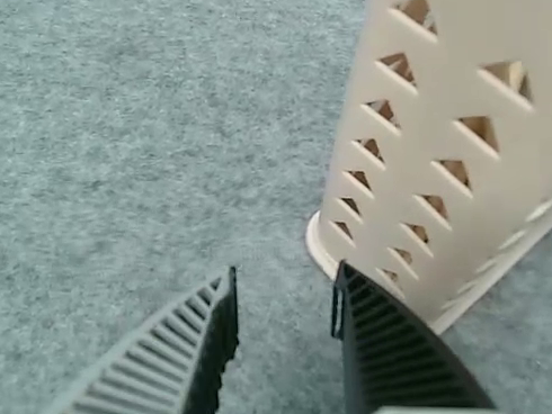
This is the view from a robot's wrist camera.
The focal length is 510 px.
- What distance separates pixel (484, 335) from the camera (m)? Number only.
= 0.191
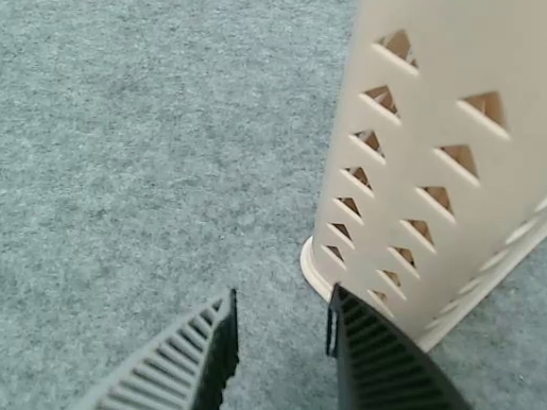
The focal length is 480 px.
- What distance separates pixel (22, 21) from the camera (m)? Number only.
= 0.266
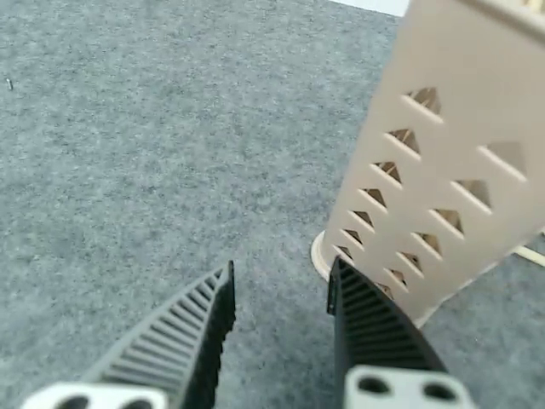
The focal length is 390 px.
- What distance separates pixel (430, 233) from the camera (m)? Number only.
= 0.114
